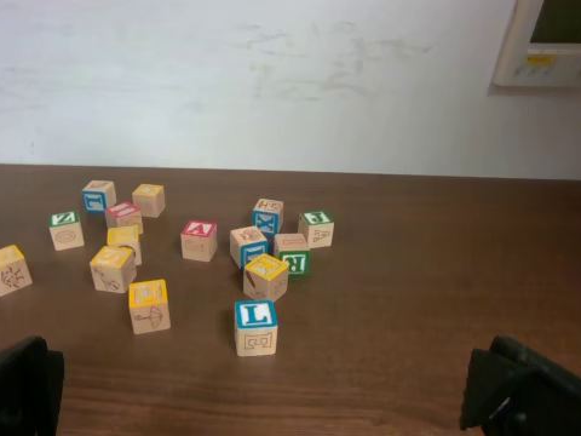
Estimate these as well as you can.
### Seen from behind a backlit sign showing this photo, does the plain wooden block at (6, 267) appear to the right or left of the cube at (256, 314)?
right

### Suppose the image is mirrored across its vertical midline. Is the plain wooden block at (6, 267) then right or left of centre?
right

